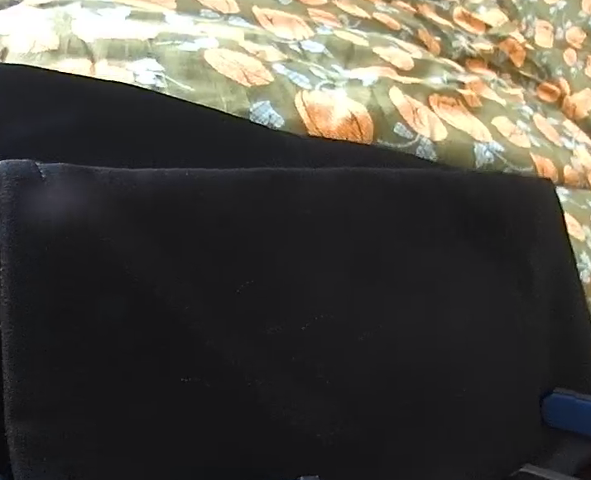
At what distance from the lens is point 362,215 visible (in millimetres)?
166

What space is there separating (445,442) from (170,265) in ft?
0.349

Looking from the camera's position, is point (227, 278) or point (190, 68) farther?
point (190, 68)

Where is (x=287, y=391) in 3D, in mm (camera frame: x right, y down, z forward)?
(-1, 38, 127)

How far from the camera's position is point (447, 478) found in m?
0.151

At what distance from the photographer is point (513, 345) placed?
19.1 cm

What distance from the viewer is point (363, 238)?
0.163 metres

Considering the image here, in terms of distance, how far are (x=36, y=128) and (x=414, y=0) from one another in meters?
0.533

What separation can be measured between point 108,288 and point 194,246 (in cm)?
2.6

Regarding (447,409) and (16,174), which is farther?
(447,409)

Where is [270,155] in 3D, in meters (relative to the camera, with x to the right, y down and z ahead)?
(-0.008, -0.032, 0.193)

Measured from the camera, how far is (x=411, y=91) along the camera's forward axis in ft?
1.076

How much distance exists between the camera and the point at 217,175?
0.460 feet

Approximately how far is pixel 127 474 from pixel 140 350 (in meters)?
0.028

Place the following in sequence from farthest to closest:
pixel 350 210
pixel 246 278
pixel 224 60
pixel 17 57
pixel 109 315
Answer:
pixel 224 60 > pixel 17 57 > pixel 350 210 > pixel 246 278 > pixel 109 315

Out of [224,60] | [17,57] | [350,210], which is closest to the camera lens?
[350,210]

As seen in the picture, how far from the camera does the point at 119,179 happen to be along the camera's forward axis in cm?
12.1

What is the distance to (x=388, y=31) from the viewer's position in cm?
44.9

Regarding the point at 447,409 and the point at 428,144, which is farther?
the point at 428,144

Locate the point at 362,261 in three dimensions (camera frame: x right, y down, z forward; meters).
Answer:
(0.021, 0.006, 0.159)

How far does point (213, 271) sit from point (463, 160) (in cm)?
22.3

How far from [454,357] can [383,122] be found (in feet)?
0.490

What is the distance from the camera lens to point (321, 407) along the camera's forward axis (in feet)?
0.432
